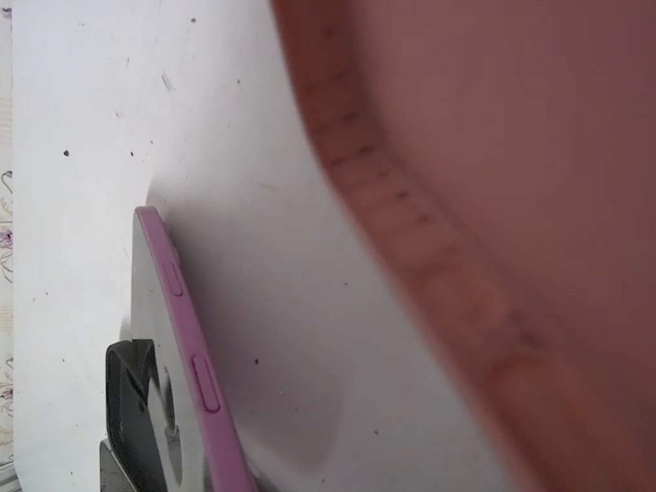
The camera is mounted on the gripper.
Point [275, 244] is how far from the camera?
That's 0.131 m.

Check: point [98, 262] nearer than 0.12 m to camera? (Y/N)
N

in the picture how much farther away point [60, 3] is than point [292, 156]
0.085 m behind.

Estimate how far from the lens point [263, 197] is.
The depth is 0.132 m.

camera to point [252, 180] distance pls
It's roughly 0.134 m from the lens.

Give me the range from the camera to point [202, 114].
Maybe 0.146 m.

